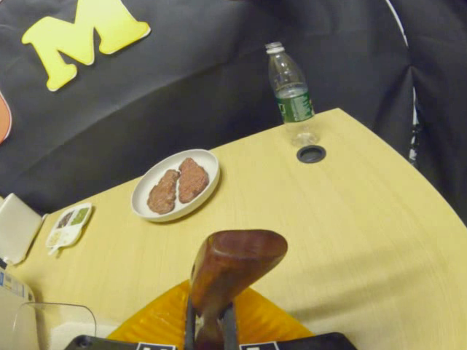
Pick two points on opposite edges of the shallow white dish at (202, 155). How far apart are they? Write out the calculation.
Real size ≈ 19.8 cm
Edges: (132, 210), (218, 163)
Size in the image = sqrt((218 - 132)^2 + (210 - 163)^2) = 98 px
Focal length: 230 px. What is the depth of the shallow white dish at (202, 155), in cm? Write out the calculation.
Depth = focal length * real size / size in the image = 230 * 19.8 / 98 = 46.5 cm
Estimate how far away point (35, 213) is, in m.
0.642
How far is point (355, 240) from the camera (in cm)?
22.4
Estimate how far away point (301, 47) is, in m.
0.444
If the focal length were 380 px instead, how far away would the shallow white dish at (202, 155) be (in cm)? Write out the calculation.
Depth = focal length * real size / size in the image = 380 * 19.8 / 98 = 76.8 cm
